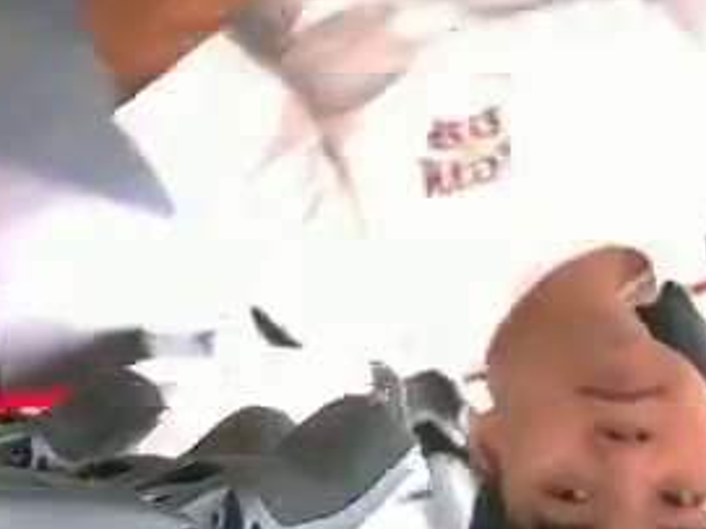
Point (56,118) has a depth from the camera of 2.90 metres.
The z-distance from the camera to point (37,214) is 3.51 metres.
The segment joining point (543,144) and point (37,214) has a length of 2.81 metres.
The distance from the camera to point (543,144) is 0.95 metres.
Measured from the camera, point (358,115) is 0.89 metres away.
